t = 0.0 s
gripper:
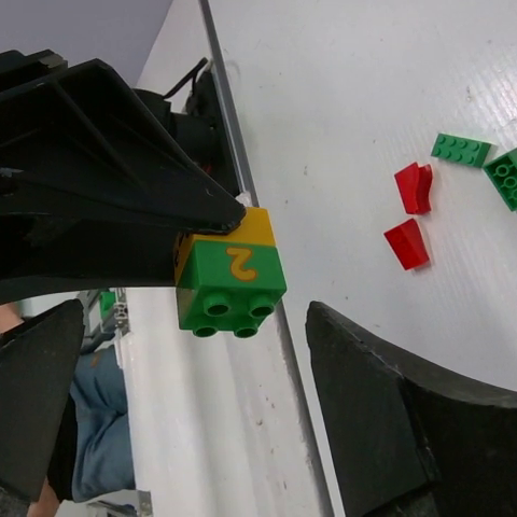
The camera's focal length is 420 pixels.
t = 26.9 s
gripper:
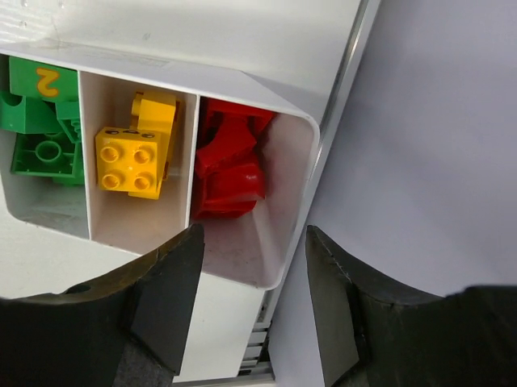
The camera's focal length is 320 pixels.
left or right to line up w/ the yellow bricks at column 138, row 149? Left.
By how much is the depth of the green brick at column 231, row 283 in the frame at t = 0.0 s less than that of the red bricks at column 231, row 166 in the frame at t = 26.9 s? 3.4 centimetres.
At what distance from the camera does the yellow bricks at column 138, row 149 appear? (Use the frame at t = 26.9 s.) 17.0 centimetres.
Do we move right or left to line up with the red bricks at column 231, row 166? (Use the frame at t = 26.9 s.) Left.
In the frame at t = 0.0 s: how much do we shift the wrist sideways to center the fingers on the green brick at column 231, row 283 1.3 centimetres right.
